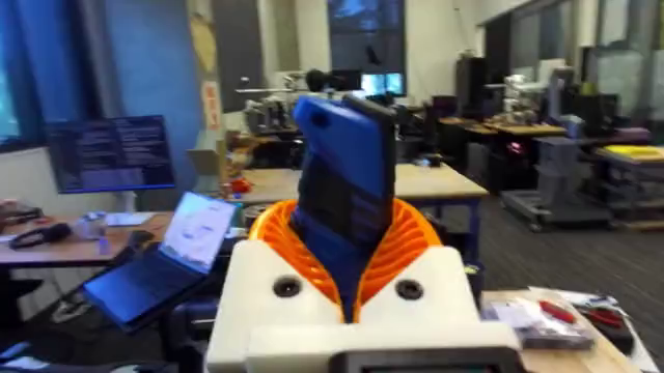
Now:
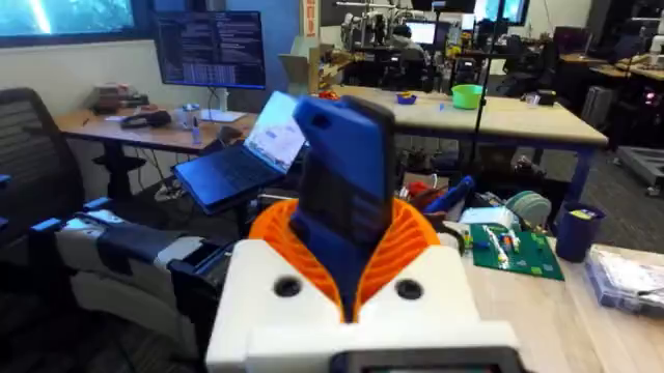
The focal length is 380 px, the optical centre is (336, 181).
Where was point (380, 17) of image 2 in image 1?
[279, 103]
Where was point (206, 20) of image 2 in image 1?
[106, 127]
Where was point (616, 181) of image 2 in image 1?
[506, 222]
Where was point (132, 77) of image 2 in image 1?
[20, 190]
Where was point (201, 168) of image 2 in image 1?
[114, 282]
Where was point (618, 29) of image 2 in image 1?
[481, 93]
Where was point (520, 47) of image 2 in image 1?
[407, 115]
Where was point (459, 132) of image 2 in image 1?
hidden
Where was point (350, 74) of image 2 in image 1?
[259, 156]
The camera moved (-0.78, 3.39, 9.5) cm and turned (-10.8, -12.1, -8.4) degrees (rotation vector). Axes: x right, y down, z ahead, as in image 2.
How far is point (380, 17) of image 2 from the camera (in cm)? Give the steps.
Same point in image 1: (279, 103)
Lens distortion: small
With the camera's turn undone = (279, 103) rotated by (10.8, 12.1, 8.4) degrees = (377, 23)
Shift in y = 23 - 17 = 6 px, too small to triangulate
Depth ~ 495.6 cm
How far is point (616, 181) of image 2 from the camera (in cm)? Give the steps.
Same point in image 1: (506, 222)
Lens distortion: small
With the camera's turn undone = (506, 222) rotated by (10.8, 12.1, 8.4) degrees = (608, 184)
Shift in x = 608 - 616 = -8 px, too small to triangulate
Depth ~ 337.9 cm
